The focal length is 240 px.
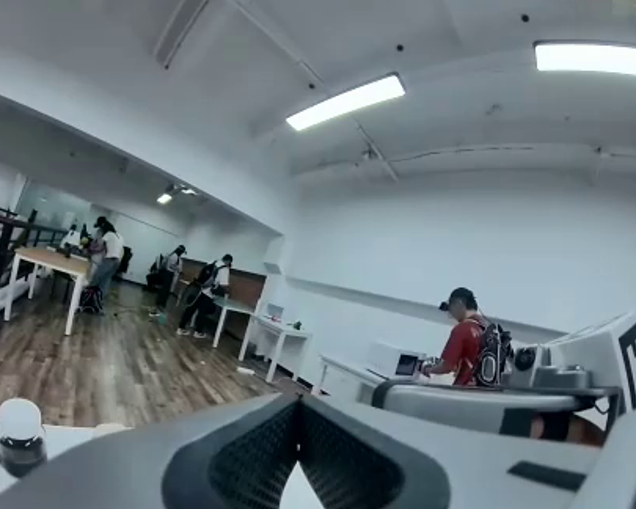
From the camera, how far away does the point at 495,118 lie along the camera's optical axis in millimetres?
2004

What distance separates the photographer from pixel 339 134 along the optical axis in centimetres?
304.1

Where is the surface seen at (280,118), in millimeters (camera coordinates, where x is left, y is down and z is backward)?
(487, -1878, -3058)

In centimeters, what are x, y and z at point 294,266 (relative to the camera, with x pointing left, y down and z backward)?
(37.7, 18.5, -379.6)

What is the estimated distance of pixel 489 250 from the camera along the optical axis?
223.7cm

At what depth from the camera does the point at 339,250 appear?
3354 mm

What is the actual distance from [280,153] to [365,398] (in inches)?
147.74

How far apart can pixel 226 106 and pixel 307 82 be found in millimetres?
1289

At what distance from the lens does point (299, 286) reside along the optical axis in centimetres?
368.7

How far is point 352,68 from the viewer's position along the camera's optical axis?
7.071 ft

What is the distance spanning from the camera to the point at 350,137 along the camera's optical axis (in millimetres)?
3023

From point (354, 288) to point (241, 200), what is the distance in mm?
2004

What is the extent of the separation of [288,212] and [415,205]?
2.012m

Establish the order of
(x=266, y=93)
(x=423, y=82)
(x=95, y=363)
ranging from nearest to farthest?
(x=95, y=363) < (x=423, y=82) < (x=266, y=93)

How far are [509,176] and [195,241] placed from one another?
6.098m

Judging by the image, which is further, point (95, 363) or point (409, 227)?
point (409, 227)

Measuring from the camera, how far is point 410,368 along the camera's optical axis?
5.508 feet

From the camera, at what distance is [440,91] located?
200.7cm

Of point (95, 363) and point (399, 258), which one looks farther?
point (399, 258)

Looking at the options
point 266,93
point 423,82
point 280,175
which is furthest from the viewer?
point 280,175

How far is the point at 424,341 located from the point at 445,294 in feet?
1.795

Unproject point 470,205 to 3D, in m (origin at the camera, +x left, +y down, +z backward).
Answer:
(-1.733, -0.591, -2.500)

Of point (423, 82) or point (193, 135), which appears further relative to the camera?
point (193, 135)
